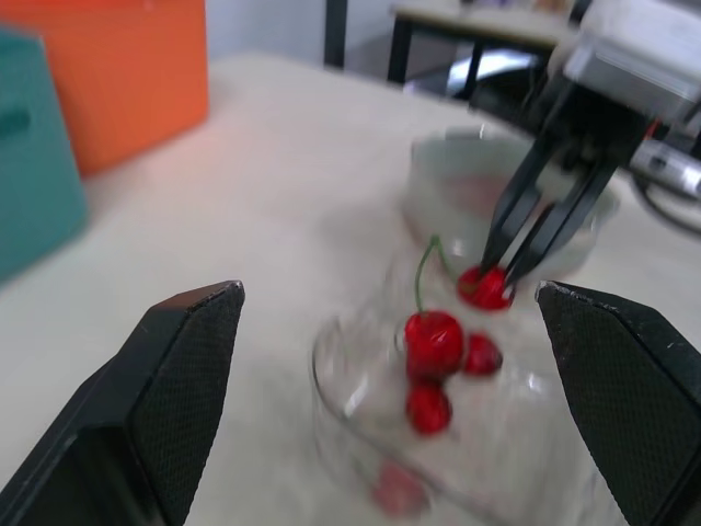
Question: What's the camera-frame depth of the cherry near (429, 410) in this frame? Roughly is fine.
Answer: ~255 mm

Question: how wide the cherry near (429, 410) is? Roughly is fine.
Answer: ~26 mm

